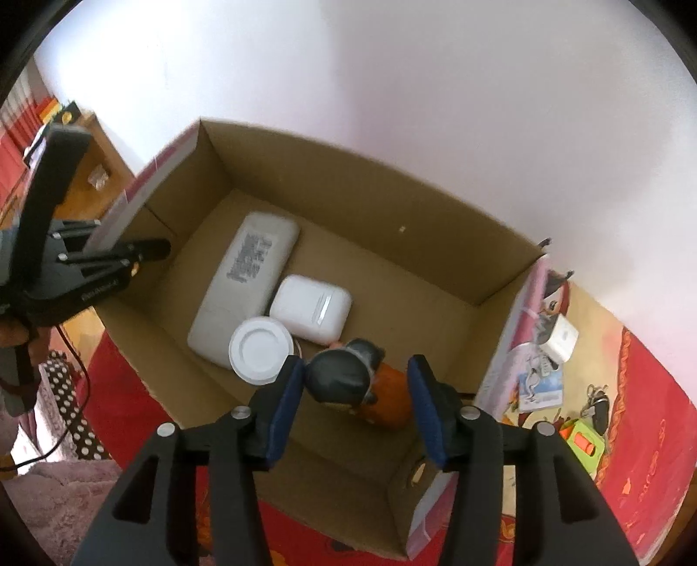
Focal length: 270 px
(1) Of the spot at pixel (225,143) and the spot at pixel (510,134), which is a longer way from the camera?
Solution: spot at pixel (225,143)
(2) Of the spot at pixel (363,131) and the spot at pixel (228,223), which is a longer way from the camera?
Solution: spot at pixel (228,223)
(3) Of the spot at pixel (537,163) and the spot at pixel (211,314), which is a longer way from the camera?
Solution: spot at pixel (211,314)
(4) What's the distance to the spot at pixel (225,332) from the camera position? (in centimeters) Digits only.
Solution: 23.8
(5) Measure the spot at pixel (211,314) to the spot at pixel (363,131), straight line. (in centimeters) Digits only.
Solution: 24.5
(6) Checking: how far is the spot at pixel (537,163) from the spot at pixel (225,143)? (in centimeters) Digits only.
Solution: 30.6
